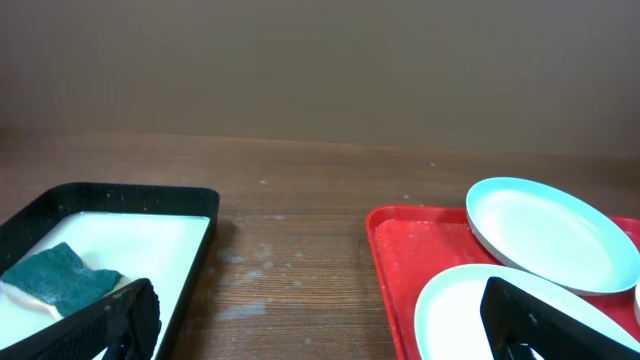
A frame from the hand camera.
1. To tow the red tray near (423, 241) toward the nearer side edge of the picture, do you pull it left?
no
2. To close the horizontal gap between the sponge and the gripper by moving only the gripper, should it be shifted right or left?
left
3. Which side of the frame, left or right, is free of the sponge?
right
